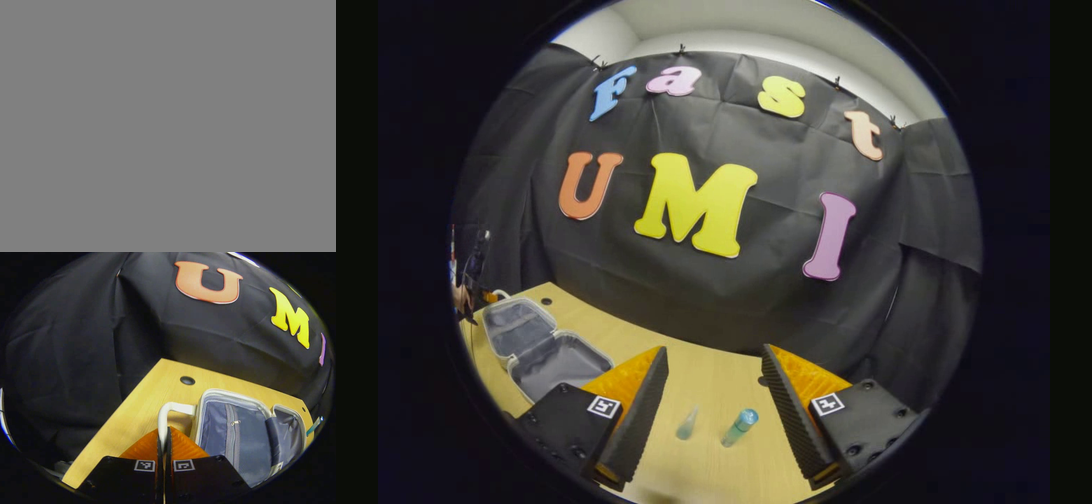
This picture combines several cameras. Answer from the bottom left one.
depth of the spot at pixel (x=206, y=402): 22.2cm
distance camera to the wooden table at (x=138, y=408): 24.8cm
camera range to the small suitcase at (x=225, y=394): 23.9cm
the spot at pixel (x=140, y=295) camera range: 35.6cm
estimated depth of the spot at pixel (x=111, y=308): 36.2cm
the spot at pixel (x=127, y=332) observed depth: 46.3cm
